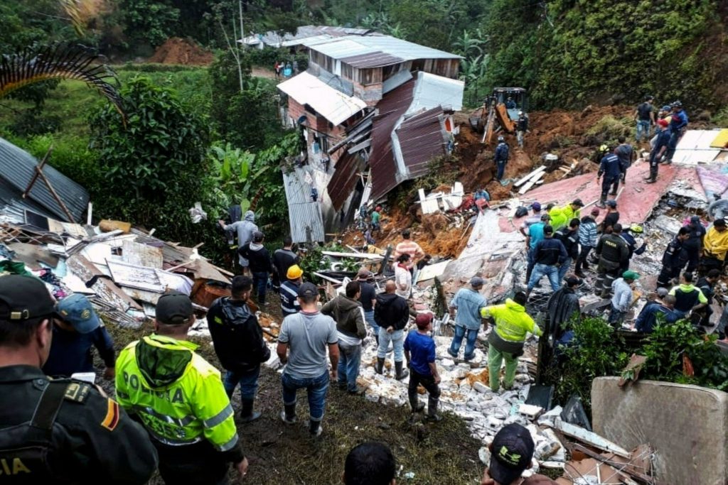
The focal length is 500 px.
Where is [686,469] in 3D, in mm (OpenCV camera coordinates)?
(2923, 2056, 4551)

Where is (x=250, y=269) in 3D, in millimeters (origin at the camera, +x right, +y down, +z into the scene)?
(-2067, 492, 9148)

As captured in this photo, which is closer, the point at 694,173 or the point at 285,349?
the point at 285,349

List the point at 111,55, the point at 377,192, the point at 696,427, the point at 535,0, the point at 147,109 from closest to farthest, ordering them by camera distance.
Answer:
1. the point at 696,427
2. the point at 147,109
3. the point at 377,192
4. the point at 535,0
5. the point at 111,55

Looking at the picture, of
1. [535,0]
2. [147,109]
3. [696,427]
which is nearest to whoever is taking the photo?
[696,427]

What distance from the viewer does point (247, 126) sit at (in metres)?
26.9

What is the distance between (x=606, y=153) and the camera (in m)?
12.5

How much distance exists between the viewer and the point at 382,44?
27.8 metres

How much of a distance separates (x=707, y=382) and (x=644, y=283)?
212 inches

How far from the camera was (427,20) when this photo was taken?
131 feet

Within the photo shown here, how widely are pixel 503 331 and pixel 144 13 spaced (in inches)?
1654

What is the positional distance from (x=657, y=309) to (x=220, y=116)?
25148 millimetres

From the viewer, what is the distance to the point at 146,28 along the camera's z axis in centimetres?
3947

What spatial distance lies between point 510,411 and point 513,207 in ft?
25.1

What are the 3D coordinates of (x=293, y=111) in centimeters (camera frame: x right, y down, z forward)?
(-401, -753, 2873)

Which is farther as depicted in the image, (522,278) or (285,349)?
(522,278)

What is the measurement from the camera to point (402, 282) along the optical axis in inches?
341

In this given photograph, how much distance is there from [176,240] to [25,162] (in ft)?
10.5

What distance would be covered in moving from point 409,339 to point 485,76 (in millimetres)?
24330

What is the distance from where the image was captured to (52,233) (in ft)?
28.5

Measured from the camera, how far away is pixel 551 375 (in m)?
6.50

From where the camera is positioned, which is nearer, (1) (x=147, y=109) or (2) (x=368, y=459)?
(2) (x=368, y=459)

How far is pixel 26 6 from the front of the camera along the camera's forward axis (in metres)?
31.3
